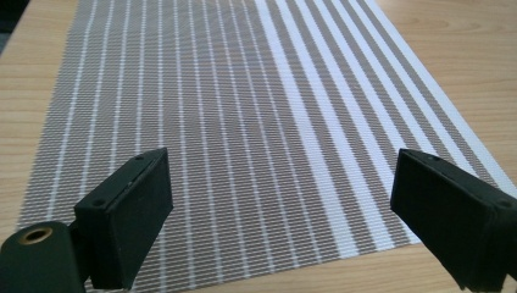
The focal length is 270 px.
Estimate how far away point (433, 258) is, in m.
0.15
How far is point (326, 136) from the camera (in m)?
0.18
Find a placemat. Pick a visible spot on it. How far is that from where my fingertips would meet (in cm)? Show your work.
Where the fingertips would meet: at (281, 164), depth ≈ 11.4 cm
Placemat: at (244, 122), depth ≈ 17.5 cm
Ahead = object depth − fingertip depth = 17.5 − 11.4 = 6.1 cm
Right of the fingertips ≈ -1.9 cm
Down from the fingertips ≈ -2.3 cm
Straight-line distance = √(ahead² + right² + down²) = √(6.1² + (-1.9)² + (-2.3)²) = 6.8 cm
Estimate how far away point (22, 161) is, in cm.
13.8
